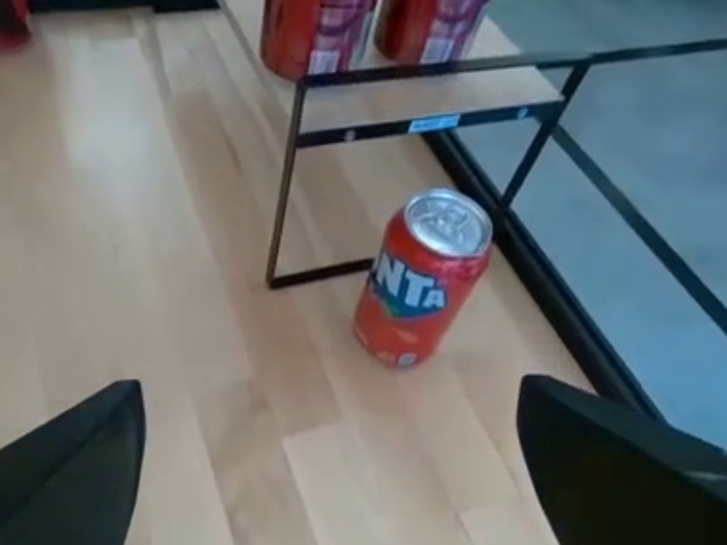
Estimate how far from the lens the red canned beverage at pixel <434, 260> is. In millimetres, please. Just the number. 360
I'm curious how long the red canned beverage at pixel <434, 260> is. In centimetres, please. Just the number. 12.6
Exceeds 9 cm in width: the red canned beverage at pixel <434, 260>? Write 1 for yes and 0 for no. 0
